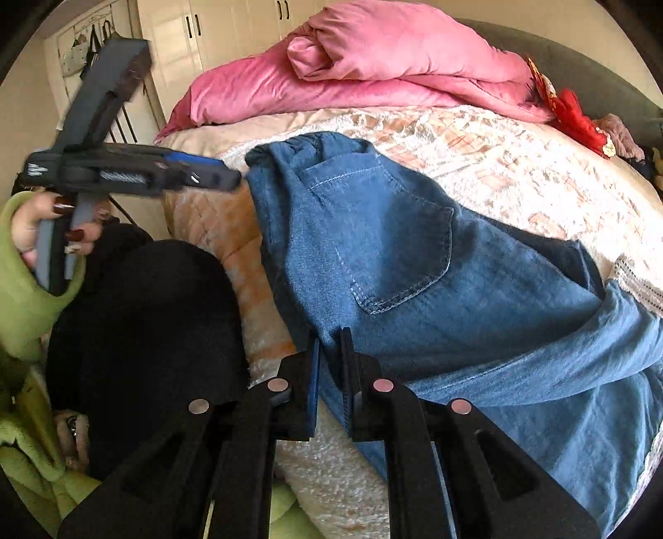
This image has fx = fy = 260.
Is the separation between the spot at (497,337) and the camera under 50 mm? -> nope
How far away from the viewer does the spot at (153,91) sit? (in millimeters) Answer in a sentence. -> The spot at (153,91) has a depth from the camera of 1381 mm.
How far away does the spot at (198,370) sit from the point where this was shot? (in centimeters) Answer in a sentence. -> The spot at (198,370) is at a depth of 15.4 cm.
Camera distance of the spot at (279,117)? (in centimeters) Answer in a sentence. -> The camera sees the spot at (279,117) at a depth of 48.7 cm.
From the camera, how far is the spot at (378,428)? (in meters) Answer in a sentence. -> The distance between the lens and the spot at (378,428) is 0.063 m.
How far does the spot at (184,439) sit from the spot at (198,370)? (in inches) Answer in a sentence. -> The actual distance between the spot at (198,370) and the spot at (184,439) is close to 4.8 in.
